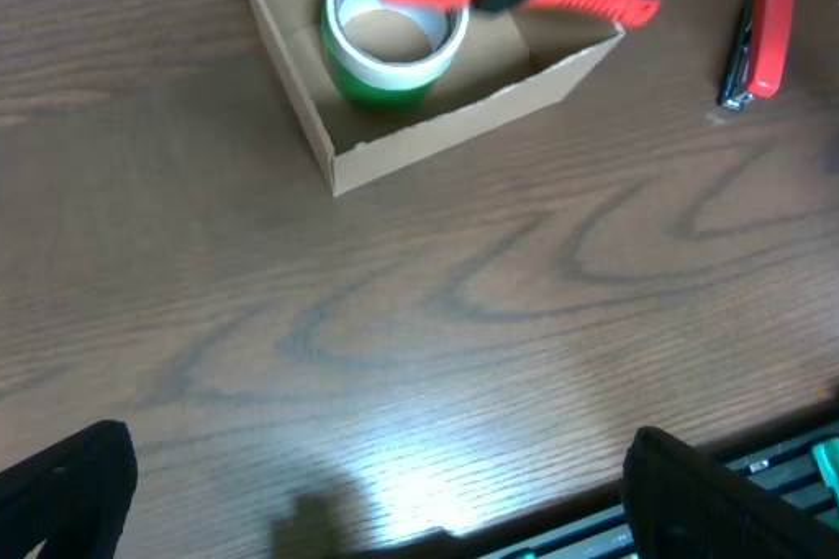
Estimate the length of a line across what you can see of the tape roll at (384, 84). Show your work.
Physical size: about 7.9 cm
Edge pixels: (323, 18), (444, 69)
Size in pixels = sqrt((444 - 323)^2 + (69 - 18)^2) = 131 px
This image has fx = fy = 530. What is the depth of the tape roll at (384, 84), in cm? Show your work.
Distance = focal length * physical size / size in pixels = 530 * 7.9 / 131 = 32.0 cm
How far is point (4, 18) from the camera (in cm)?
39.4
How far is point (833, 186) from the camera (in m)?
0.414
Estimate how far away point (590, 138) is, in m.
0.408
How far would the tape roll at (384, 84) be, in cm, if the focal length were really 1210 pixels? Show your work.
Distance = focal length * physical size / size in pixels = 1210 * 7.9 / 131 = 73.0 cm
